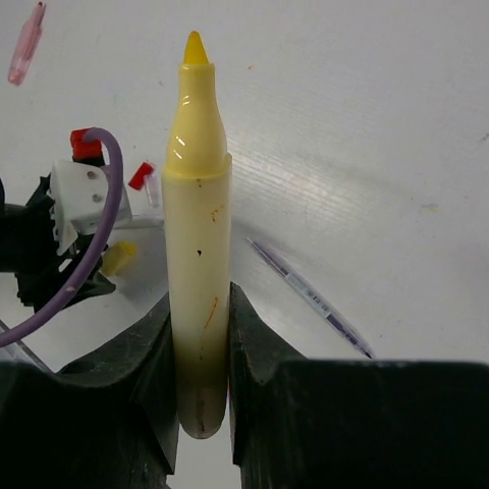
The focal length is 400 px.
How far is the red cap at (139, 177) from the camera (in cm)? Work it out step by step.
Actual size ≈ 3.2 cm
Edge pixels: (133, 187), (150, 163)
Apparent size = √((150 − 133)² + (187 − 163)²) = 29 px
Distance from the camera = focal length × actual size / apparent size = 400 × 3.2 / 29 = 44.1 cm
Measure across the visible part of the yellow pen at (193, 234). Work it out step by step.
Actual size ≈ 1.4 cm
Edge pixels: (165, 234), (229, 234)
Apparent size = 229 − 165 = 64 px
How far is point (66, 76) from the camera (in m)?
0.51
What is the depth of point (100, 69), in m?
0.49
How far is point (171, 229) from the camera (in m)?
0.09
